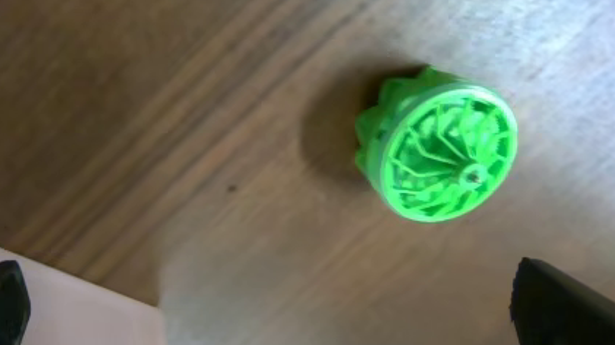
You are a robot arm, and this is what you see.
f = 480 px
Relative to the camera, the green disc sits at a depth of 15.3 cm.
Side to side, the width of the green disc is about 5.4 cm.
